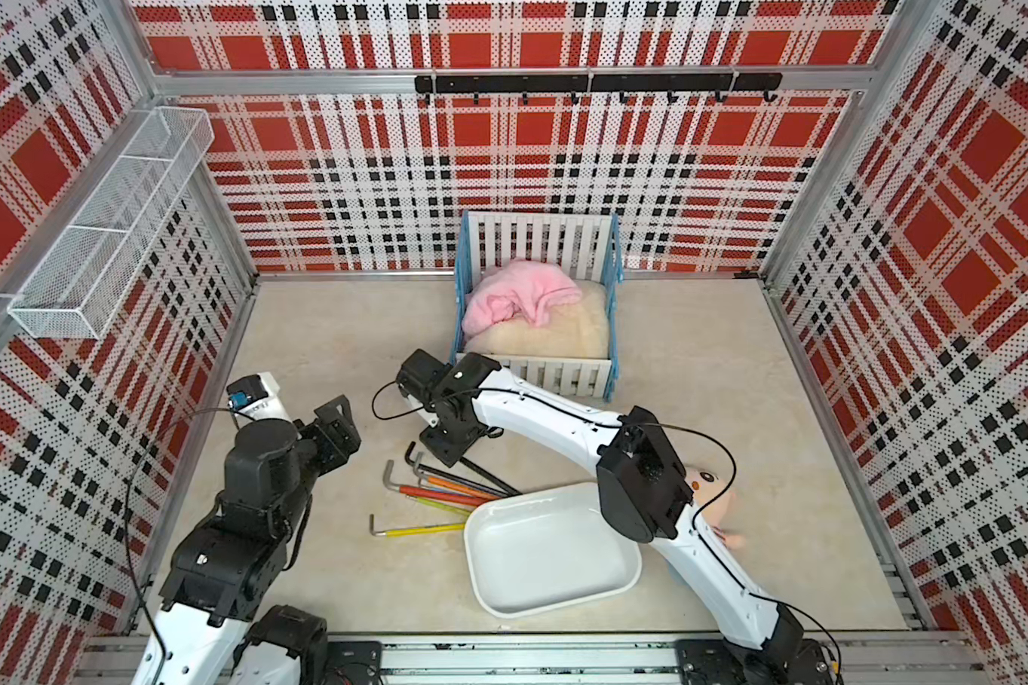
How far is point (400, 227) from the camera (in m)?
1.209
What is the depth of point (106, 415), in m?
0.822
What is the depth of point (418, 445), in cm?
97.3
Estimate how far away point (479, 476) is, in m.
0.932
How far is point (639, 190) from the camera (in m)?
1.132
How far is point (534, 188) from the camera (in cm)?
112.8
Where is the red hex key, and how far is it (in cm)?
(389, 466), 94.2 cm
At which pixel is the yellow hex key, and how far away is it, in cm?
(438, 527), 87.4 cm
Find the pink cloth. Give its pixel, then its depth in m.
(526, 292), 0.983 m
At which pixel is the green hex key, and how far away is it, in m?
(422, 501), 0.909 m
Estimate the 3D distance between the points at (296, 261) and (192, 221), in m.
0.243
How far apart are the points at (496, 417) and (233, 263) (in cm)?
80.7
